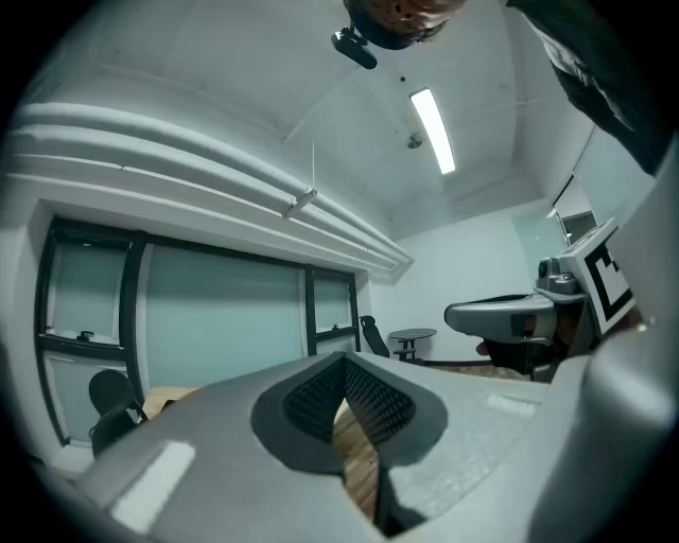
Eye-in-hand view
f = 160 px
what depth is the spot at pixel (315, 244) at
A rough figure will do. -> About 6 ft.
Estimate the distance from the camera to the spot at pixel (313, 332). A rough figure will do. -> About 6 ft.
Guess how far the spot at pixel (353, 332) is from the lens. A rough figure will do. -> About 8 ft.
